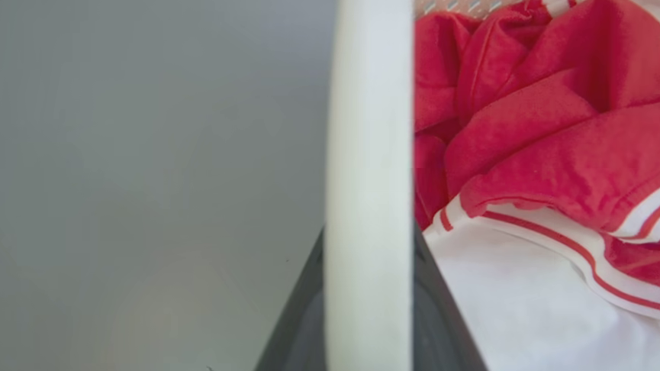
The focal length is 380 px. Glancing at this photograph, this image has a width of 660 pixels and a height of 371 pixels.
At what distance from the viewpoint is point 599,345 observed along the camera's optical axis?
14.6cm

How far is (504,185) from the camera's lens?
14.5 cm

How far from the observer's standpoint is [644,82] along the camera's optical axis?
147 millimetres

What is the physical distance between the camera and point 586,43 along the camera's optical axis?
0.522 feet

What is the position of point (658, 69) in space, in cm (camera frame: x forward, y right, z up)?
(15.1, 14.5, 5.1)

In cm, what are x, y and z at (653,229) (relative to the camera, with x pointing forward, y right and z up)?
(13.3, 12.6, -1.7)

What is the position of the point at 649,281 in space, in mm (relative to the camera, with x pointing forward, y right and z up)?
(148, 138, -42)

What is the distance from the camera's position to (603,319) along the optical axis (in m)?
0.15

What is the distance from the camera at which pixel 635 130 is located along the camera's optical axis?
0.445 feet

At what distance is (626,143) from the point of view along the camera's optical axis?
0.440 feet

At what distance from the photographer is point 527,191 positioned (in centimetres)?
14.2

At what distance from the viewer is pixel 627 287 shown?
0.486 ft
